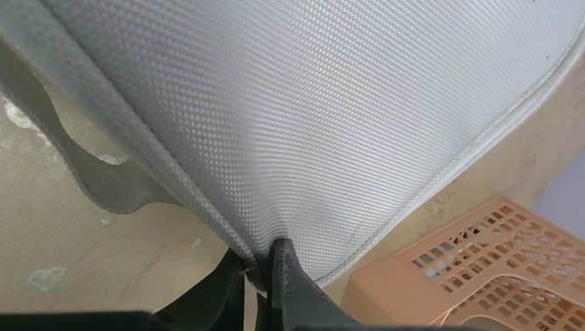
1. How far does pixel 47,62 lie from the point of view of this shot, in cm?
8.8
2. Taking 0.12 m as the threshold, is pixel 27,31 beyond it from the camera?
no
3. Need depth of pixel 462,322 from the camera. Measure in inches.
18.1
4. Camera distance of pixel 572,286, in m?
0.425
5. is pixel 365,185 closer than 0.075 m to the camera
no
